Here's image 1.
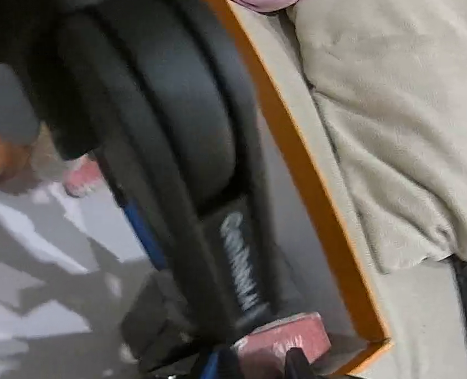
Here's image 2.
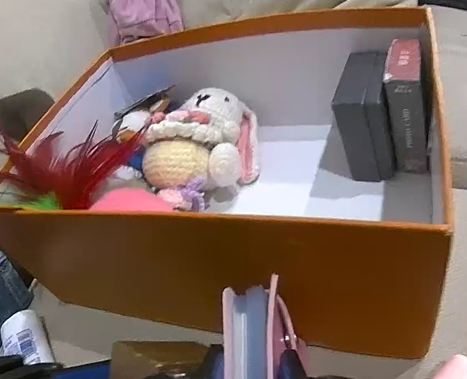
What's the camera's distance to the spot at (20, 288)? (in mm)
337
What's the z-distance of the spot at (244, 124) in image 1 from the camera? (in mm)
65
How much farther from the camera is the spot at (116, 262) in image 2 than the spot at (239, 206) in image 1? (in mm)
155
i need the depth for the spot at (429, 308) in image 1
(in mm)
375
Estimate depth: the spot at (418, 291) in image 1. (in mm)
375
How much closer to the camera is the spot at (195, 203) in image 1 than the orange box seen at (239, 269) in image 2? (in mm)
121
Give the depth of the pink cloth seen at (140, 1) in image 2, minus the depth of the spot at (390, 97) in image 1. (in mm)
180
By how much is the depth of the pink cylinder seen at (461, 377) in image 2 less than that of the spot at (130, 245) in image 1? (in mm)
83
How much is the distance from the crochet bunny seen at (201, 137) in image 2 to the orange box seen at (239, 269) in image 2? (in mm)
143
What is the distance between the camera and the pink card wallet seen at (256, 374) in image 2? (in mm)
117
